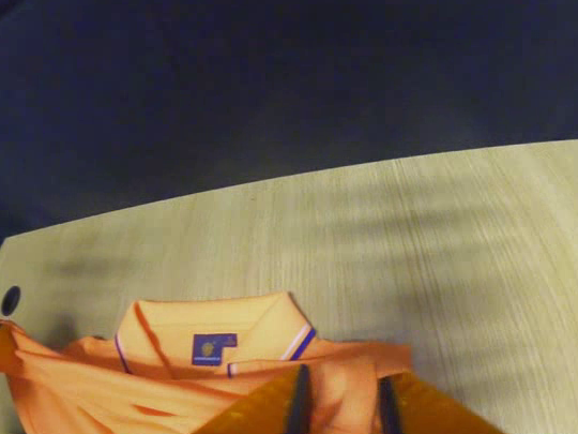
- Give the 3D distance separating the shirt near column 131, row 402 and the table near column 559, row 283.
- approx. 34.1 centimeters
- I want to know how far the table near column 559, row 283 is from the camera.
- approx. 18.9 centimeters
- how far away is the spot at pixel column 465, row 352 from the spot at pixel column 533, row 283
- approx. 8.0 centimeters
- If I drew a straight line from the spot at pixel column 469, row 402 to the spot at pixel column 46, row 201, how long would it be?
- approx. 51.9 centimeters
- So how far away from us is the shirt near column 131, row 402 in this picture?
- approx. 21.0 centimeters
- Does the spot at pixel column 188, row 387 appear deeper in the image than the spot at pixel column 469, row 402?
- yes
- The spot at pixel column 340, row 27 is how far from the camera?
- approx. 20.3 centimeters
